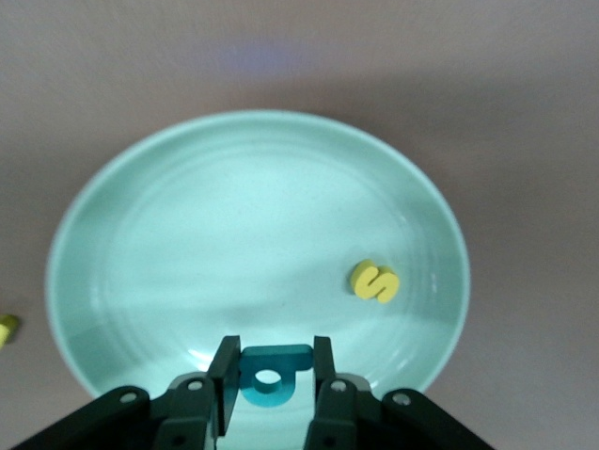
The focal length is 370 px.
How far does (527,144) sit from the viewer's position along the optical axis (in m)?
0.176

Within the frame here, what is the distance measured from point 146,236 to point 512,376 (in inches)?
9.64

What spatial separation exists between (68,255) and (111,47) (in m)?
0.089

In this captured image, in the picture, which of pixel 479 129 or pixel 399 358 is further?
pixel 399 358

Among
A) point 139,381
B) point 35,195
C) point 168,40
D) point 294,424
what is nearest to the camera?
point 168,40

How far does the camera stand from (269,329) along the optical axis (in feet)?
0.677

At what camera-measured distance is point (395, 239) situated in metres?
0.187

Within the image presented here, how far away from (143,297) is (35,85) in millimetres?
108

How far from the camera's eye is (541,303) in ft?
0.709

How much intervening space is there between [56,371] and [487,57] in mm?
281

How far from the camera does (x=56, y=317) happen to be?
0.539ft

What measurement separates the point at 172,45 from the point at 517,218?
7.40 inches

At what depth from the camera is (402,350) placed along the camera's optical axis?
20.8 cm

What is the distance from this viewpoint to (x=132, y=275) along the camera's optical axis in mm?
184

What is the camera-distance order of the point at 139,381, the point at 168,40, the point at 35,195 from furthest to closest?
the point at 139,381
the point at 35,195
the point at 168,40

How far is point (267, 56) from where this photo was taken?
15.4 cm

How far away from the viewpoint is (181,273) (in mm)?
188

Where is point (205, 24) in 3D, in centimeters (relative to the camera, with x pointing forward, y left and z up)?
(14.7, 3.8, 8.2)

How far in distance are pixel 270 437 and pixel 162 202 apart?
0.510 ft

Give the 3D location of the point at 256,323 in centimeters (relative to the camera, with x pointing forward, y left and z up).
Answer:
(20.4, 2.4, -5.5)

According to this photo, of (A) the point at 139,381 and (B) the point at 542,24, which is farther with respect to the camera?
(A) the point at 139,381

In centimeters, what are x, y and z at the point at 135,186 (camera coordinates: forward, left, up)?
(16.1, 7.2, 1.7)
